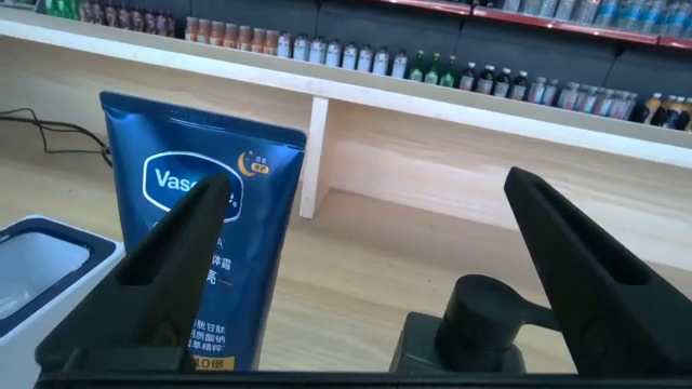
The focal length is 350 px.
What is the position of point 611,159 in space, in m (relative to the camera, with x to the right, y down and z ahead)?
(0.323, -0.044, 0.427)

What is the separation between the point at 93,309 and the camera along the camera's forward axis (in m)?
0.069

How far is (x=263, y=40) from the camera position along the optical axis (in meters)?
1.869

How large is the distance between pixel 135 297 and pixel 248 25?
2.269 m

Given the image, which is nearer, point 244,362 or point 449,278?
point 244,362

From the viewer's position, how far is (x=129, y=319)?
0.067 m

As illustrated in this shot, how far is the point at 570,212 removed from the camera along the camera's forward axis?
0.327 ft

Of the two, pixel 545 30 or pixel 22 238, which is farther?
pixel 545 30

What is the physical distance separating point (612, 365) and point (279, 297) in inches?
11.16

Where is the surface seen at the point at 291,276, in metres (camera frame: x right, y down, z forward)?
(-0.054, 0.081, 0.352)

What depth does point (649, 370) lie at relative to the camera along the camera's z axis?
0.065m

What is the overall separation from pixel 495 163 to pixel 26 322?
1.552 feet

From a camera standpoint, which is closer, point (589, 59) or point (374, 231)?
point (374, 231)

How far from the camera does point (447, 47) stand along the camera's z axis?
6.200 ft

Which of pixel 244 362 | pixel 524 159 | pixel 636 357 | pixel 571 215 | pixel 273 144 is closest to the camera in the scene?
pixel 636 357

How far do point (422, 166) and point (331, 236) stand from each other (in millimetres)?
164

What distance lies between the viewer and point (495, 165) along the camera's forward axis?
0.464 meters

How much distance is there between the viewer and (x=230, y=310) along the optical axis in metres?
0.159

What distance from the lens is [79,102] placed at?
1.890 ft

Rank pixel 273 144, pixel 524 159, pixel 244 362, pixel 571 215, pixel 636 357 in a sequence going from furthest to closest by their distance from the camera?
pixel 524 159
pixel 244 362
pixel 273 144
pixel 571 215
pixel 636 357

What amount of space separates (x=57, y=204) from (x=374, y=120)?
394 millimetres

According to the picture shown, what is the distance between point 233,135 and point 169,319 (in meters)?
0.082

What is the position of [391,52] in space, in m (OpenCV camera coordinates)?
(0.261, -0.802, 1.977)
